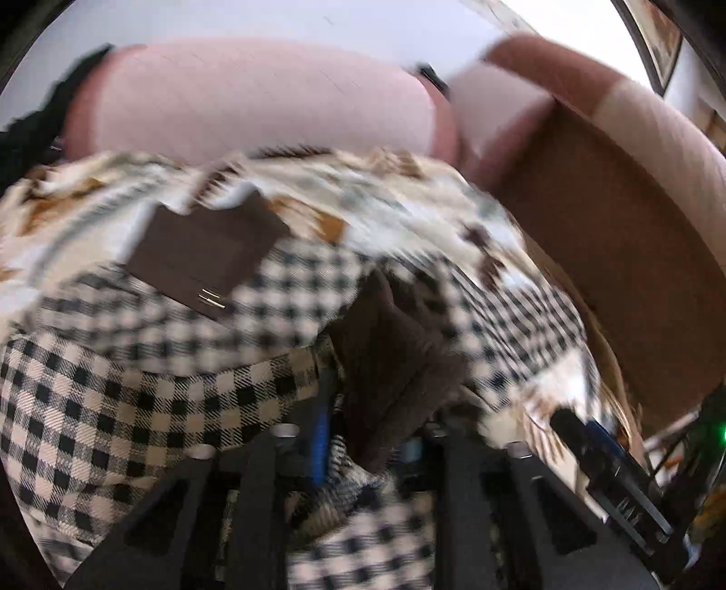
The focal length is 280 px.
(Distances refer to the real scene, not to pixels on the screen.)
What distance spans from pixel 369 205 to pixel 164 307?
0.971ft

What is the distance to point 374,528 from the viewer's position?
164 mm

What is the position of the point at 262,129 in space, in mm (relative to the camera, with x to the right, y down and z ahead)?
(-160, -283, 369)

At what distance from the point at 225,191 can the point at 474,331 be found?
1.169ft

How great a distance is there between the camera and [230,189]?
13.22 inches

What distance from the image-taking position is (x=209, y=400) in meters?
0.18

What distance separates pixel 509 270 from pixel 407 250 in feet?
0.64

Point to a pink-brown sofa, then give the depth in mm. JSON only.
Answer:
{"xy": [254, 100], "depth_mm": 335}

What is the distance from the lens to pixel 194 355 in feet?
0.64

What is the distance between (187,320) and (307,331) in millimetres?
109

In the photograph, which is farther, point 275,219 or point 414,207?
point 414,207

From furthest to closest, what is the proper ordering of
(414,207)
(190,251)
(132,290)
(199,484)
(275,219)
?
(414,207)
(275,219)
(190,251)
(132,290)
(199,484)

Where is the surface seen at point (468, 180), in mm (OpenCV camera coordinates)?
(261, -303, 602)

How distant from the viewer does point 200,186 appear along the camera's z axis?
0.32 meters

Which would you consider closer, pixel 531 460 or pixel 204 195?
pixel 531 460

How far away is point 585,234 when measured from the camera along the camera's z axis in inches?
17.90

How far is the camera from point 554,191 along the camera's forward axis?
0.51m

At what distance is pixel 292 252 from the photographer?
0.28 metres
